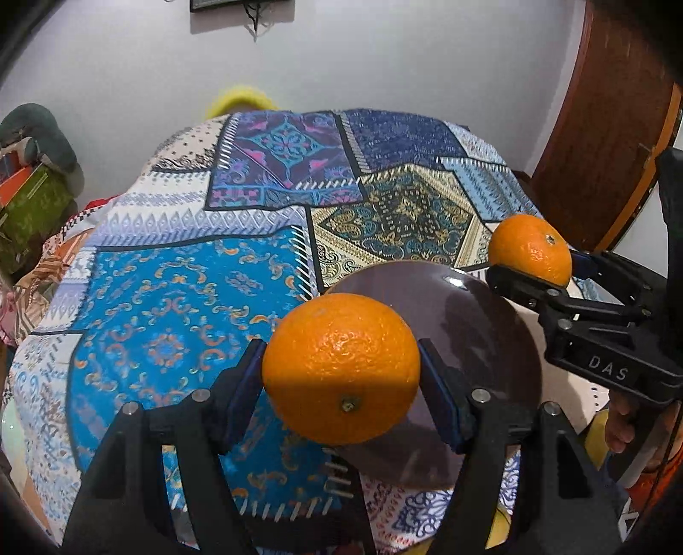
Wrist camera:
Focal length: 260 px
Q: What is the Euclidean distance between the dark plate at 465,324 and the patterned bedspread at 179,294 (millimeters)?
A: about 251 mm
Q: What is the Euclidean distance between pixel 501,390 and pixel 557,311 (millimeters)?
A: about 105 mm
Q: What is the Euclidean distance between pixel 186,85 and pixel 368,232 (millimeters)?
A: about 1065 mm
Q: What is the Euclidean distance between pixel 317,281 and pixel 368,381 (millimeters)?
A: about 160 mm
Q: Compute the depth of pixel 557,311 in camera coordinates. Answer in millimeters.
A: about 89 mm
